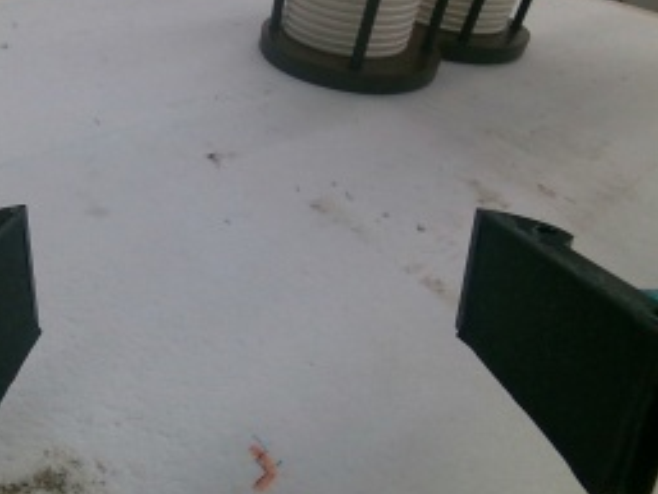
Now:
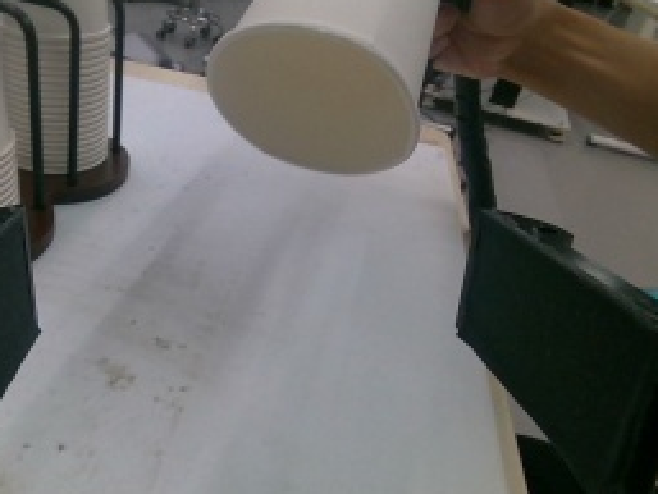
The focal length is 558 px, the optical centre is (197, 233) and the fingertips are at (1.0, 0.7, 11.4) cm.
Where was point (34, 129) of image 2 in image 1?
out of view
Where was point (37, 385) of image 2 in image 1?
[403, 179]
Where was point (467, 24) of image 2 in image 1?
out of view
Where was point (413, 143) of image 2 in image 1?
out of view
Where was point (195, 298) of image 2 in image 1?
[593, 168]
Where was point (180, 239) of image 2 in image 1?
[581, 118]
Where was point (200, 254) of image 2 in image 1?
[605, 136]
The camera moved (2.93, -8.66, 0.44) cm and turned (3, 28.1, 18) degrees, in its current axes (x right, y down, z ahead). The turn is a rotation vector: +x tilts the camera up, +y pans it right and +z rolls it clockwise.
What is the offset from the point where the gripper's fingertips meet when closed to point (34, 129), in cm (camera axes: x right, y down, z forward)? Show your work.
Same point in image 1: out of view, so can't triangulate
Depth ≈ 32.4 cm
Right of the camera = (x - centre x) × depth / focal length = (34 - 197) × 32.4 / 558 = -9.5 cm
Down from the camera = (y - centre y) × depth / focal length = (129 - 233) × 32.4 / 558 = -6.0 cm
From the fingertips = (right, down, depth) - fingertips = (-9.5, -6.0, 32.4) - (1.0, 0.7, 11.4) = (-10.5, -6.7, 21.0) cm
Between the fingers? no
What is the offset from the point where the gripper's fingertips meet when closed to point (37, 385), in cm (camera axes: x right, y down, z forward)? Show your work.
Same point in image 1: (403, 179)
Lens distortion: small
With the camera's turn undone = (403, 179) rotated by (-3, -28.1, -18) degrees = (103, 195)
Disparity in y = 195 - 385 = -190 px
Pixels from centre = 195 - 233 = -38 px
Depth = (focal length × move down - pixels from centre × move ahead) / disparity = (558 × (-8.66) - (-38) × 0.44) / (-190) = (-4832.28 - (-16.72)) / (-190) = -4815.56 / (-190) = 25.3 cm
Right of the camera = (x - centre x) × depth / focal length = (37 - 197) × 25.3 / 558 = -7.3 cm
Down from the camera = (y - centre y) × depth / focal length = (385 - 233) × 25.3 / 558 = 6.9 cm
From the fingertips = (right, down, depth) - fingertips = (-7.3, 6.9, 25.3) - (1.0, 0.7, 11.4) = (-8.3, 6.2, 13.9) cm
Between the fingers? no
